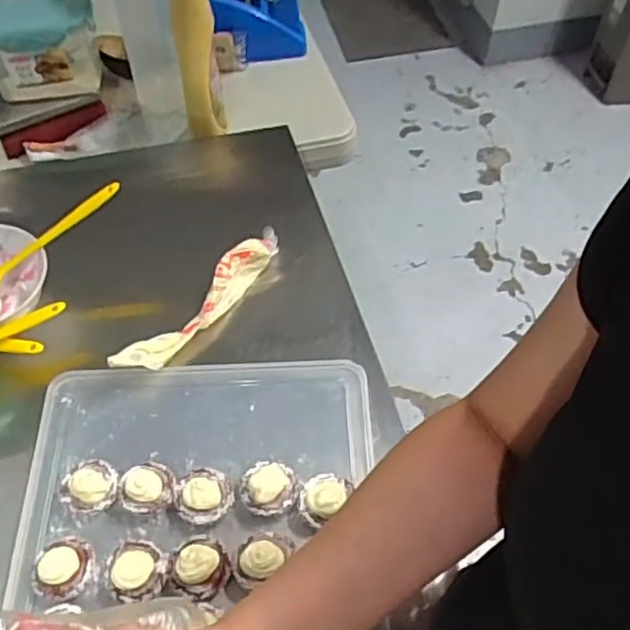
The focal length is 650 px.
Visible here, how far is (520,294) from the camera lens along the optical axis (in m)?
1.647

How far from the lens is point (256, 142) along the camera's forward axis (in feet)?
2.824

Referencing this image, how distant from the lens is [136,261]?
29.24 inches

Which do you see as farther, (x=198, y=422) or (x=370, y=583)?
(x=198, y=422)

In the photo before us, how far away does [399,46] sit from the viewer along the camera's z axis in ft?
7.467

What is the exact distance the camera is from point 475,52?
2.202 metres

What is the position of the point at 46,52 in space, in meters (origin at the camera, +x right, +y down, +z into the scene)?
(-0.335, -0.324, 0.854)

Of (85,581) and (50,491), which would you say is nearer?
(85,581)

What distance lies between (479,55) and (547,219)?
0.684 metres

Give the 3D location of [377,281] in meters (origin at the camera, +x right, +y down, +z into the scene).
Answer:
(0.161, -0.082, 1.714)

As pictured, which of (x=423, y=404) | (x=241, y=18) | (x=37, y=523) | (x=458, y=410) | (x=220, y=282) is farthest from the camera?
(x=423, y=404)

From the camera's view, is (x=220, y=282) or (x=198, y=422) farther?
(x=220, y=282)

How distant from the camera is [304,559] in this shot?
0.339 metres

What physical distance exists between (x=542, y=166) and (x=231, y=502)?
5.572ft

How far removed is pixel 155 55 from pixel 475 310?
956mm

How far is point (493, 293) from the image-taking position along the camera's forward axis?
5.514 feet

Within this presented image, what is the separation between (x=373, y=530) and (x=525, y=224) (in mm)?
1602

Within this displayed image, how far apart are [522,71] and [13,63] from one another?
1726 millimetres

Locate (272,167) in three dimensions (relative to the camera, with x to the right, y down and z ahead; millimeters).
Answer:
(-58, -197, 914)

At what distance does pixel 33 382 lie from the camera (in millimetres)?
649

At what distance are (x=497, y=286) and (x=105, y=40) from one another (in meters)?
1.095

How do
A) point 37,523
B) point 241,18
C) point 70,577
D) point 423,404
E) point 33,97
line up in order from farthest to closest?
point 423,404, point 241,18, point 33,97, point 37,523, point 70,577

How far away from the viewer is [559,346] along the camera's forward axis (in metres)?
0.324
